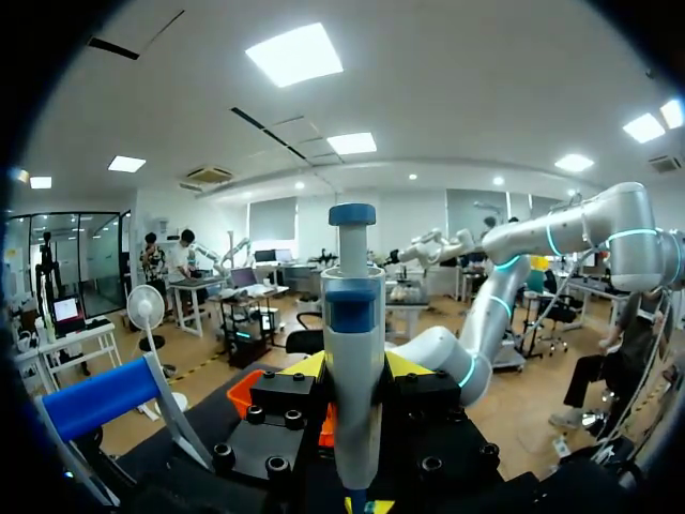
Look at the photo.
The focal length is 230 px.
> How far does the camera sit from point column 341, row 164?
approx. 3.613 meters
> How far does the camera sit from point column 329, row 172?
approx. 3.852 meters
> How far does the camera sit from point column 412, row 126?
approx. 2.323 meters
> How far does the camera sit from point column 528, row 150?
approx. 2.289 meters
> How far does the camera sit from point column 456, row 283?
approx. 4.719 meters
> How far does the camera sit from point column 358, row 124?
approx. 2.325 meters
